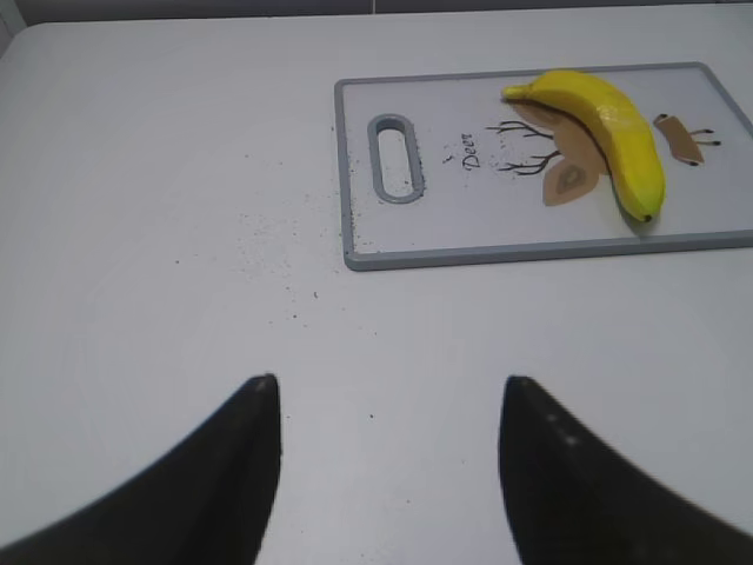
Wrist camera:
- Would the hand remain short of the banana seen at x=581, y=94 following a 30 centimetres forward move along its axis? Reply YES or NO.
- YES.
- left shift needed to align gripper with the banana seen at x=581, y=94? Reply YES or NO.
- NO.
- can u tell if the board seen at x=508, y=181 is left or right of gripper
- Right.
- How far does the hand have to reach forward to get level with the board seen at x=508, y=181? Give it in centimetres.
- 35.1 centimetres.
